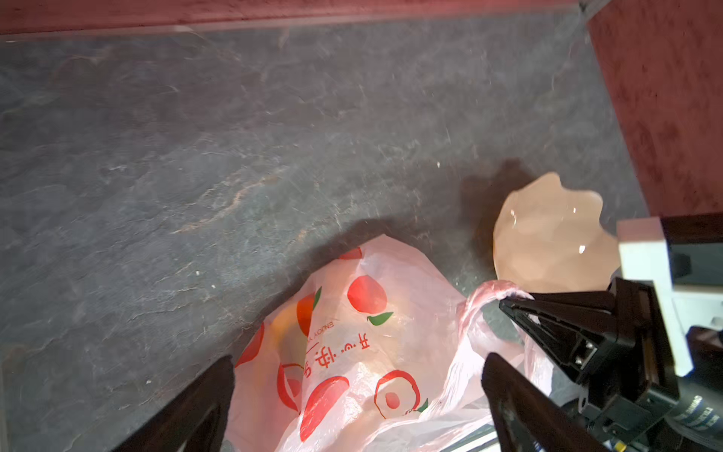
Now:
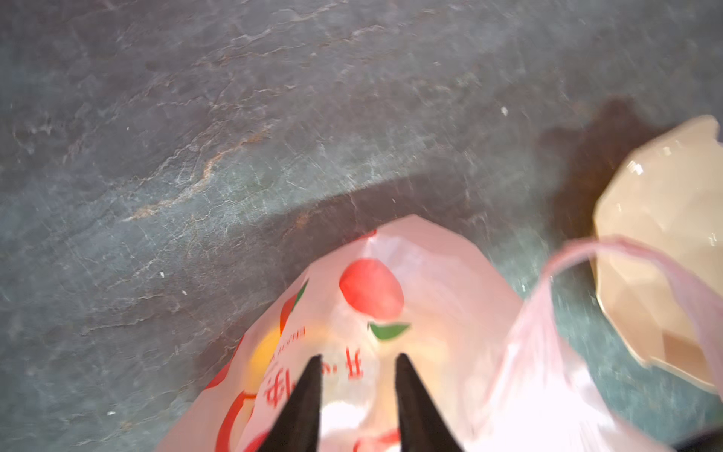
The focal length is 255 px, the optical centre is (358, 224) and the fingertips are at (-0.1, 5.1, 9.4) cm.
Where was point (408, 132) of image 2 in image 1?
[375, 176]
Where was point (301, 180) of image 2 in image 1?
[302, 207]
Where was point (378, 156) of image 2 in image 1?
[355, 192]
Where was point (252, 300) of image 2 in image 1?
[263, 292]
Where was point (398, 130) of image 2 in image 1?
[369, 175]
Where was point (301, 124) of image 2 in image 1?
[303, 169]
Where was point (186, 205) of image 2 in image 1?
[219, 222]
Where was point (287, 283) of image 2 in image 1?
[290, 280]
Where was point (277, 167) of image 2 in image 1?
[285, 198]
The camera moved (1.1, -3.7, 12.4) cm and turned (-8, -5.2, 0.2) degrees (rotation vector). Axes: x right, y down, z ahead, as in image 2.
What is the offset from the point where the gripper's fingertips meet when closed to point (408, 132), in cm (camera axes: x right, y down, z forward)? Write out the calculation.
Same point in image 1: (375, 176)
Lens distortion: small
Without the rotation = (375, 176) rotated by (8, 5.2, -0.2) degrees = (399, 137)
Disparity in x = 399 - 408 = -9 px, too small to triangulate
Estimated depth: about 29.7 cm
Right of the camera: about 5.8 cm
Down from the camera: about -10.1 cm
Offset = (right, down, depth) - fingertips = (5.8, -10.1, 29.7) - (-0.1, 5.1, 9.4) = (5.9, -15.2, 20.3) cm
Between the fingers? no
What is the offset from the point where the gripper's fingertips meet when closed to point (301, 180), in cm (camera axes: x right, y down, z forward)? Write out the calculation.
Same point in image 1: (302, 207)
Lens distortion: small
Without the rotation = (302, 207) rotated by (8, 5.2, -0.2) degrees = (325, 171)
Disparity in x = 325 - 301 = 24 px
Pixels from centre = 325 - 358 = -33 px
Depth = (focal length * move right - pixels from centre * move ahead) / disparity = (255 * 1.1 - (-33) * 12.4) / 24 = (280.5 - (-409.2)) / 24 = 689.7 / 24 = 28.7 cm
Right of the camera: about -6.4 cm
Down from the camera: about -4.6 cm
Offset = (right, down, depth) - fingertips = (-6.4, -4.6, 28.7) - (-0.1, 5.1, 9.4) = (-6.3, -9.7, 19.3) cm
Between the fingers? no
